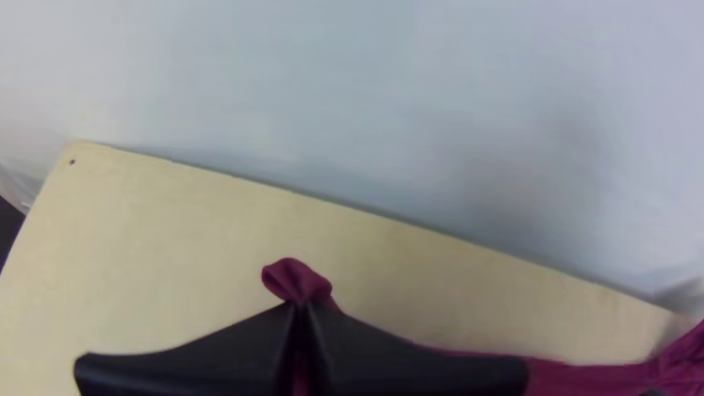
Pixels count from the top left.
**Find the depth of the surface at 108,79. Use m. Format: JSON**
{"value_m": 0.186}

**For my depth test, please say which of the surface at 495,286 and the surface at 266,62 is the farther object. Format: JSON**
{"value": "surface at 495,286"}

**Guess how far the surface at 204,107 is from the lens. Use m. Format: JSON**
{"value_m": 0.210}

